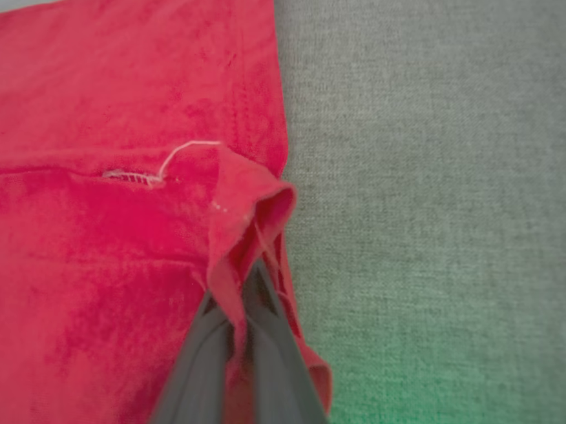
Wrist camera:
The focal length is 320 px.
1. Given 170 mm, is the garment located at (17,171) nearer the camera than that? (yes/no)
yes
2. How far does pixel (236,121) lie from the point of view of this shot? A rough figure will do.
The distance from the camera to pixel (236,121) is 123 mm.
3. At what distance from the camera does pixel (347,344) appear? A rough figure will do.
The distance from the camera to pixel (347,344) comes out to 95 mm.
4. Checking: how far is pixel (477,414) from my camera right now? A rough figure will do.
The scene depth at pixel (477,414) is 89 mm.
5. distance from camera to pixel (367,55)? A rough figure will do.
Relative to the camera, pixel (367,55) sits at a depth of 139 mm.
6. So how far away from us is pixel (104,9) in this picture? A rough figure will do.
In this image, the depth of pixel (104,9) is roughly 159 mm.
7. camera to pixel (106,42) distance pls
A rough figure will do.
Pixel (106,42) sits 149 mm from the camera.
8. Give an estimate of the distance between pixel (106,42) and the garment located at (17,171). A rough figure will do.
The garment located at (17,171) lies at a distance from pixel (106,42) of about 78 mm.
